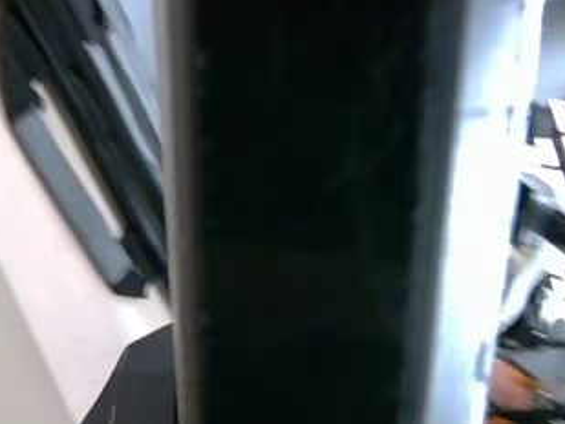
What is the depth value of the spot at 37,220? [m] Just the number. 0.318
Estimate how far from the lens the spot at 70,22 is. [m] Just the number. 0.377
Work out how far the spot at 134,35 is from the camera's viewpoint. [m] Just the number. 0.470
From the viewpoint of this shot, is the spot at 106,174 under 0.9 m away? Reply YES or NO. YES
Find the real distance, not the image one, between the spot at 106,174 and the spot at 134,35. [m] Just the number. 0.118
What's the depth to the spot at 95,258? [m] Just the number. 0.355
